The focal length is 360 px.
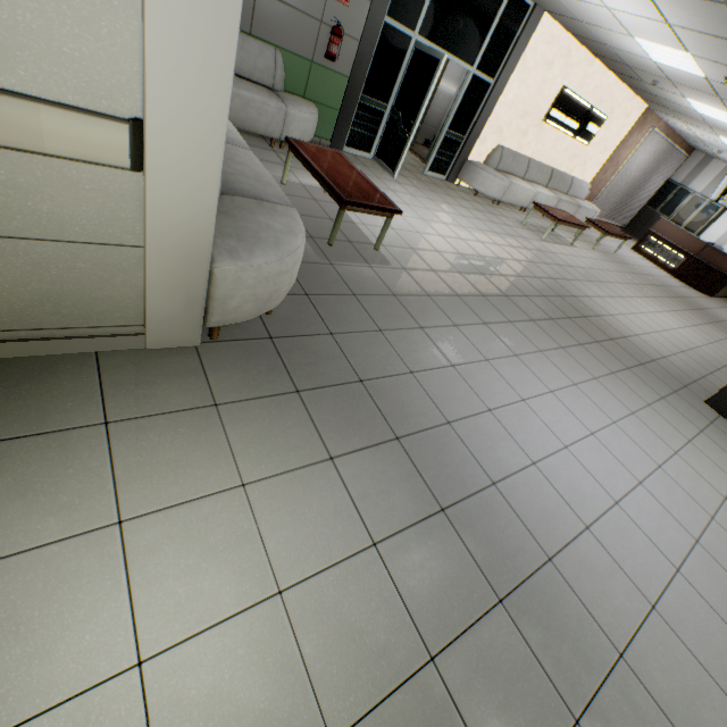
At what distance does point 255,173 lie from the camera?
9.55 ft

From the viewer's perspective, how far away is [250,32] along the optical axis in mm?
5184

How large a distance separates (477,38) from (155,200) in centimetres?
809

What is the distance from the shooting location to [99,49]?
120 centimetres

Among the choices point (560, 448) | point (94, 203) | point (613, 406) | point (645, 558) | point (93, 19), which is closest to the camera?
point (93, 19)

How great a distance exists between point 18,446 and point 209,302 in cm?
106

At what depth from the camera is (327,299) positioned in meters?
3.19

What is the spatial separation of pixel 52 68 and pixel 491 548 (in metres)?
2.77

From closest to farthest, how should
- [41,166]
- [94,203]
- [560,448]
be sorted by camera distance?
[41,166] → [94,203] → [560,448]

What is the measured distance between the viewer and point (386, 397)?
102 inches

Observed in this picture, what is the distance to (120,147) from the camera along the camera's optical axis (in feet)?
4.47

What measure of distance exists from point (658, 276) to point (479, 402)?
1133 centimetres

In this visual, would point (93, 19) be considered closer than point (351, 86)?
Yes

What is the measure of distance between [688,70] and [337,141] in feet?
19.6

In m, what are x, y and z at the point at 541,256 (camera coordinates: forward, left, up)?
(7.16, -3.50, 2.11)

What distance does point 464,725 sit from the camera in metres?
1.42

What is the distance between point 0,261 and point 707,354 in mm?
9306

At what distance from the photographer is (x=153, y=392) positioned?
1.93 metres

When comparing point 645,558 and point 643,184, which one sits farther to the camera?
point 643,184

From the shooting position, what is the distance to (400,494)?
2059 millimetres

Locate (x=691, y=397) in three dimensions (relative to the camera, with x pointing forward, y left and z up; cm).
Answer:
(484, -437, -45)

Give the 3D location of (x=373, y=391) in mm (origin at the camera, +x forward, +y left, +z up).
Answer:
(2580, -69, -198)
